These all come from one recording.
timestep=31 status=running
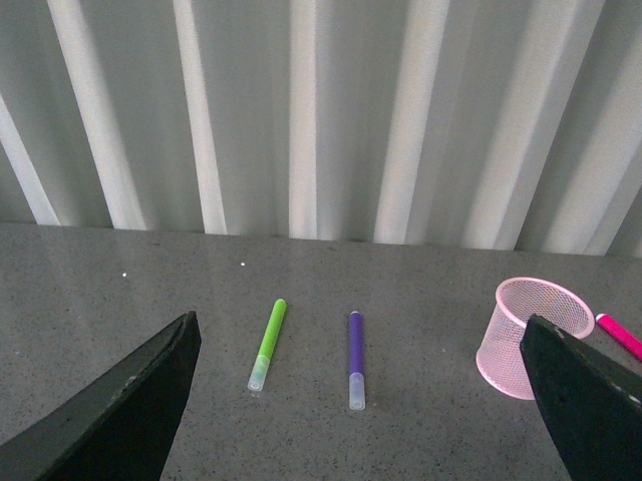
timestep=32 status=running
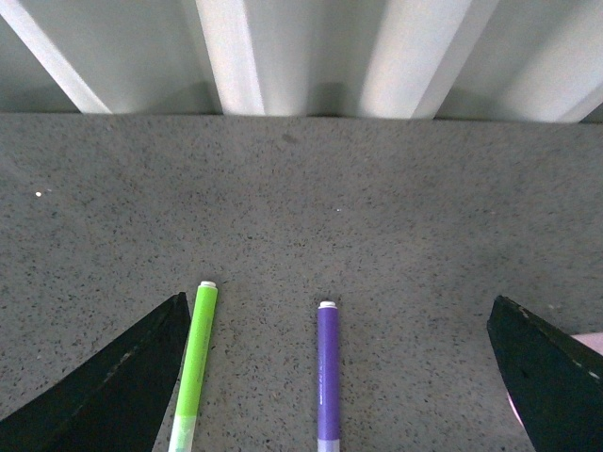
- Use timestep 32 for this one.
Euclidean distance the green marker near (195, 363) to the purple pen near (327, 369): 97 mm
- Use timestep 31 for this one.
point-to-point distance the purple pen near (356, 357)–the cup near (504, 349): 154 mm
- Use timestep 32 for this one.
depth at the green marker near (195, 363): 276 mm
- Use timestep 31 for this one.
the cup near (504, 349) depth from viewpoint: 404 mm
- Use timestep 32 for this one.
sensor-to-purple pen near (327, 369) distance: 279 mm
